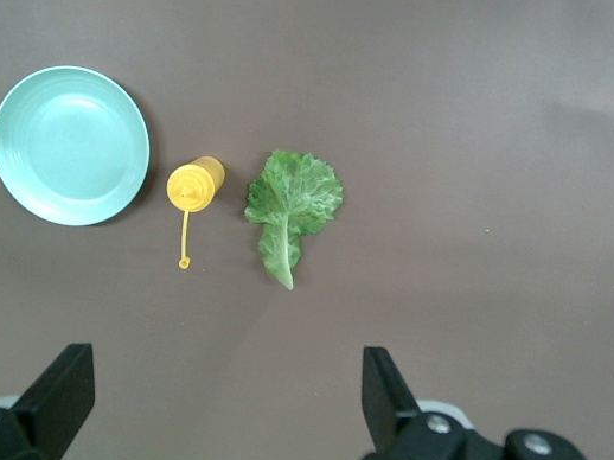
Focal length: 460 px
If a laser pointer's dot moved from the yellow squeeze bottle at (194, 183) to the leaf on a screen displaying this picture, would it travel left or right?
right

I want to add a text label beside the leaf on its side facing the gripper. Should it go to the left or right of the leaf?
left

